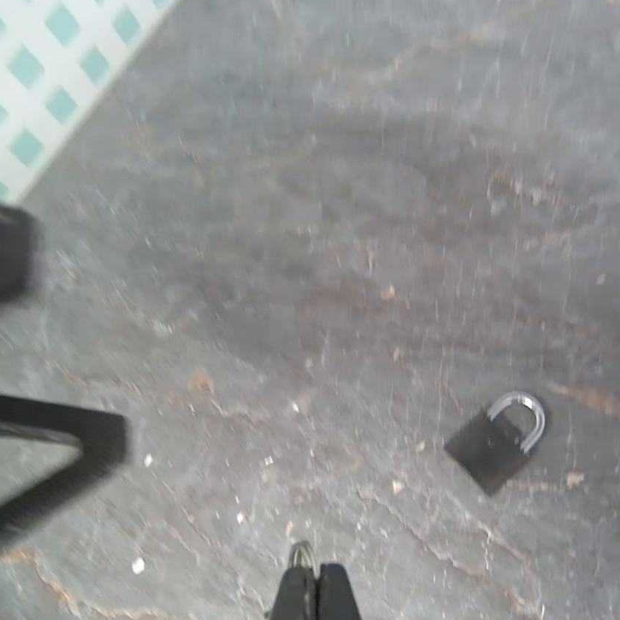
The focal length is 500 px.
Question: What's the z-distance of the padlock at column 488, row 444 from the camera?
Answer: About 25.9 centimeters.

